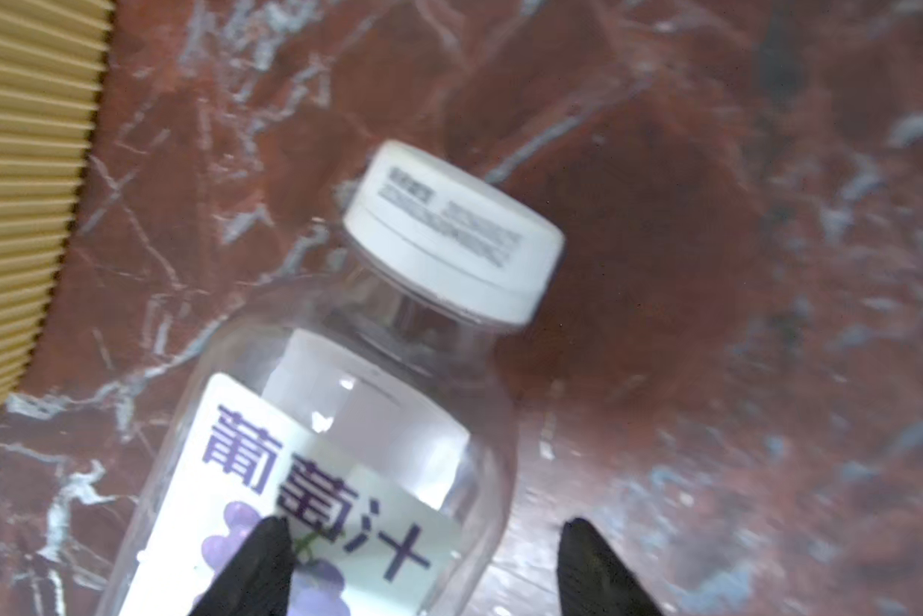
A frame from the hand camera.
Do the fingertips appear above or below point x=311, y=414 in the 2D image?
below
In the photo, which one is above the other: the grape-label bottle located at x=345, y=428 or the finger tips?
the grape-label bottle located at x=345, y=428
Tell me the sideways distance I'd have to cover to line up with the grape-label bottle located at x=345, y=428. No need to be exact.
1 centimetre left
